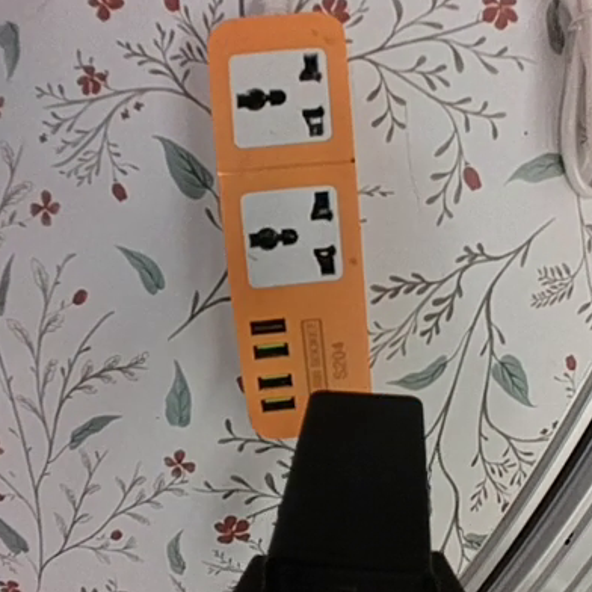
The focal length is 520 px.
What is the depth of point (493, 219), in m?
0.216
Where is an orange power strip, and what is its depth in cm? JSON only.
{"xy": [280, 67], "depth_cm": 16.4}
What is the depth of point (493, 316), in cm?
22.8
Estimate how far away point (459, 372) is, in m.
0.233
